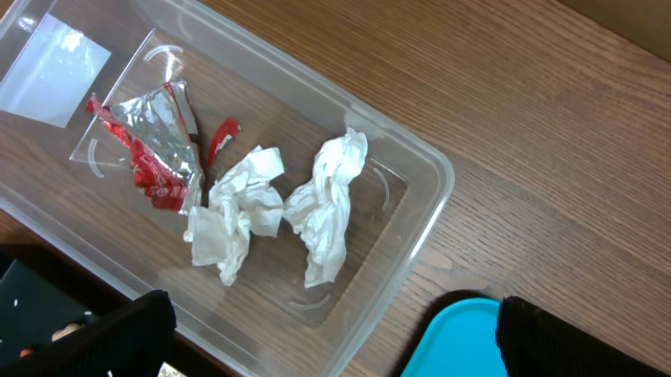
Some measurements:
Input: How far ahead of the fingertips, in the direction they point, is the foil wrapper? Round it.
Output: Estimated 0.23 metres.
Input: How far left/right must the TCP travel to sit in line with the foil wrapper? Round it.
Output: Something like 0.17 metres to the left.
